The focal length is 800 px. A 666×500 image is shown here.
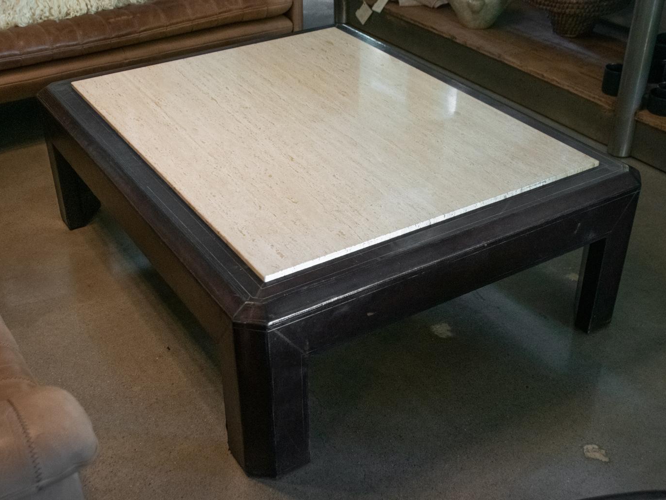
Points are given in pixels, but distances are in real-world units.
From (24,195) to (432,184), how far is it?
1263 millimetres

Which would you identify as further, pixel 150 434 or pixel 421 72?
pixel 421 72

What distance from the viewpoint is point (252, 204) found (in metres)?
1.39

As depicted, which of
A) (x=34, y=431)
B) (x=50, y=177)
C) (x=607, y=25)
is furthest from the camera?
(x=607, y=25)

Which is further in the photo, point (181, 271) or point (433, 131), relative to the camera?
point (433, 131)

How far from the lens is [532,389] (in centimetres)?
152

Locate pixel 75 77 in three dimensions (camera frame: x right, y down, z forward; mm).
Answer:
(-633, -423, 1964)

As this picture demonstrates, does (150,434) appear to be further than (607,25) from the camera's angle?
No

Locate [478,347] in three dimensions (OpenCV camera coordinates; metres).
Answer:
(0.30, 0.20, 1.62)

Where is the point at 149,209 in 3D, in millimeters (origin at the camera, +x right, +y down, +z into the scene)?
(-324, -72, 1411)

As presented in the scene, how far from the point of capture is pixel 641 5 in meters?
2.11

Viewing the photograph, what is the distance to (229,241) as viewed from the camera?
1.29 m

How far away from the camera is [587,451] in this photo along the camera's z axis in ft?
4.53

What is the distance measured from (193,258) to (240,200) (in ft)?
0.54

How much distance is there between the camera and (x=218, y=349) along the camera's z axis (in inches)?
49.8

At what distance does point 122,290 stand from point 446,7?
1.91 metres

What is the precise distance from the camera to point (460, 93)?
5.87 feet

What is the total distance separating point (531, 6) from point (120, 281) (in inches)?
81.0

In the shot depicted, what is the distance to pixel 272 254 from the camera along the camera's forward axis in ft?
4.14

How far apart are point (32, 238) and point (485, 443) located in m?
1.23

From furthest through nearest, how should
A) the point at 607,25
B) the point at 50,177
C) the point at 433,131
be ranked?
the point at 607,25 → the point at 50,177 → the point at 433,131

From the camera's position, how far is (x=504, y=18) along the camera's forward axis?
2.99 metres

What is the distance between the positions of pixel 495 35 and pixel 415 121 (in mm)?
1322
